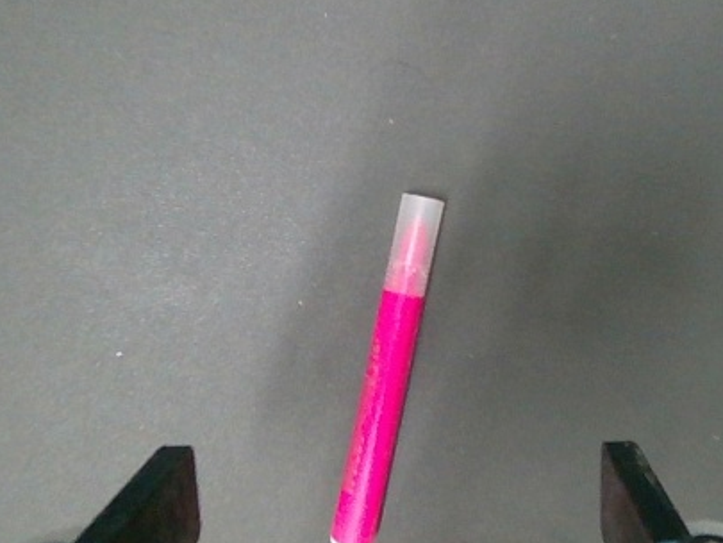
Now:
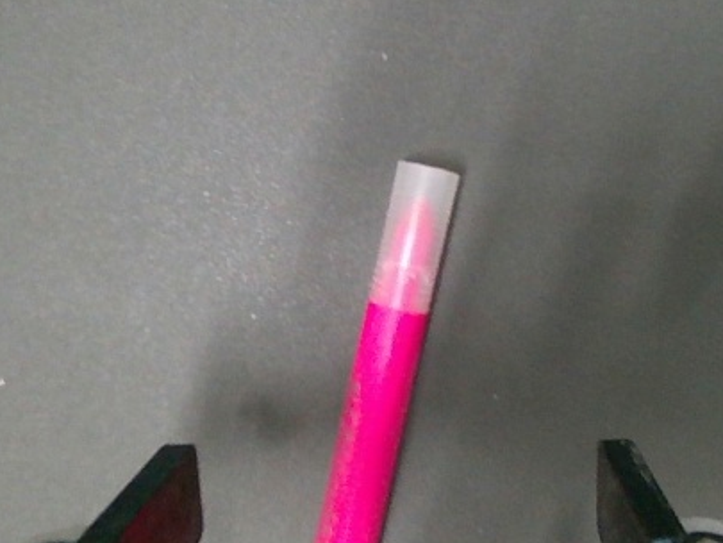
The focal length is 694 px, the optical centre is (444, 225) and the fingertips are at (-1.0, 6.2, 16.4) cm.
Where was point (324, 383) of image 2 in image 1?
[351, 346]
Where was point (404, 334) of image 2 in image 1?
[408, 311]
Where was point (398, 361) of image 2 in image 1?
[405, 329]
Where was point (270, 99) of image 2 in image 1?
[309, 151]
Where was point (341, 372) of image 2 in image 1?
[363, 338]
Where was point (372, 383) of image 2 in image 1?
[386, 344]
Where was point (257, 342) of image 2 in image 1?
[303, 320]
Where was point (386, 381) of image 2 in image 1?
[396, 343]
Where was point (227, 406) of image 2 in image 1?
[281, 366]
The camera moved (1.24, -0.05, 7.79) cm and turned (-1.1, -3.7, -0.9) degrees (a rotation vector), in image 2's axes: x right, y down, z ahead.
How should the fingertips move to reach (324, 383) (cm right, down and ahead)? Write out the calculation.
In image 1: (351, 346)
Lens distortion: small
Corrected for the turn = (351, 346) rotated by (1.1, 3.7, 0.9) degrees = (395, 330)
Shift in x = 395 - 324 = 71 px
Pixels from centre = 395 - 444 = -49 px
Depth = (focal length · move right - pixels from centre · move ahead) / shift = (694 · 1.24 - (-49) · 7.79) / 71 = (860.56 - (-381.71)) / 71 = 1242.27 / 71 = 17.5 cm
Right of the camera = (x - centre x) · depth / focal length = (324 - 444) · 17.5 / 694 = -3.0 cm
Down from the camera = (y - centre y) · depth / focal length = (383 - 225) · 17.5 / 694 = 4.0 cm
From the fingertips = (right, down, depth) - fingertips = (-3.0, 4.0, 17.5) - (-1.0, 6.2, 16.4) = (-2.0, -2.2, 1.1) cm
Between the fingers? no
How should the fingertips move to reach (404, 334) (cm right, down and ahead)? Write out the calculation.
In image 1: (408, 311)
Lens distortion: small
Corrected for the turn = (408, 311) rotated by (1.1, 3.7, 0.9) degrees = (452, 297)
Shift in x = 452 - 404 = 48 px
Pixels from centre = 452 - 444 = 8 px
Depth = (focal length · move right - pixels from centre · move ahead) / shift = (694 · 1.24 - 8 · 7.79) / 48 = (860.56 - 62.32) / 48 = 798.24 / 48 = 16.6 cm
Right of the camera = (x - centre x) · depth / focal length = (404 - 444) · 16.6 / 694 = -1.0 cm
Down from the camera = (y - centre y) · depth / focal length = (334 - 225) · 16.6 / 694 = 2.6 cm
From the fingertips = (right, down, depth) - fingertips = (-1.0, 2.6, 16.6) - (-1.0, 6.2, 16.4) = (0.0, -3.6, 0.2) cm
Between the fingers? no
